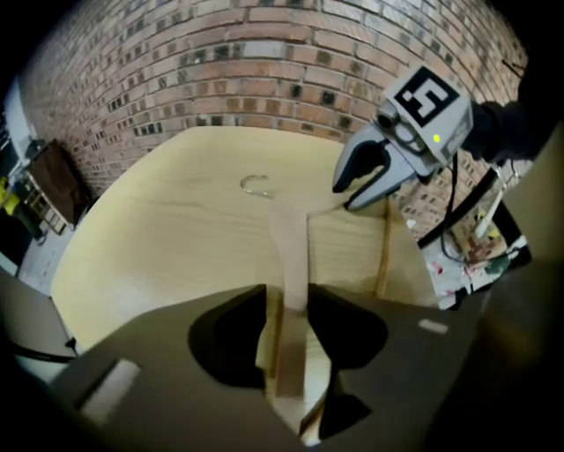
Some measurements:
Q1. Looking at this photo, what's the depth of the point at [333, 191]?
A1. Around 7.8 inches

Q2. Is the hook at pixel [254, 192] more distant from the camera than 20 inches? Return a boolean.
A2. False

Q3. Work out how far the point at [361, 125] is from the camera's viewpoint.
A3. Around 13.9 inches

Q4. The point at [161, 247]: less than 8.7 inches from camera? Return a boolean.
A4. True

Q5. Determine whether the point at [284, 335] is located at a distance greater than 7.2 inches from the camera. Return a boolean.
A5. False

